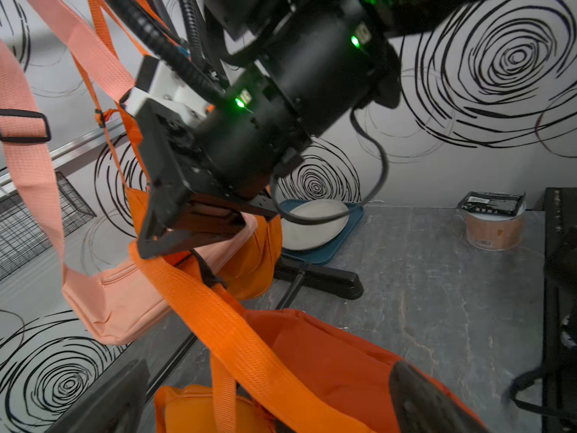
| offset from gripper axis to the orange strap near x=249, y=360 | 0.013m to the left; 0.060m down. |
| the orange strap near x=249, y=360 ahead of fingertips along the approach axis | 0.048m. |
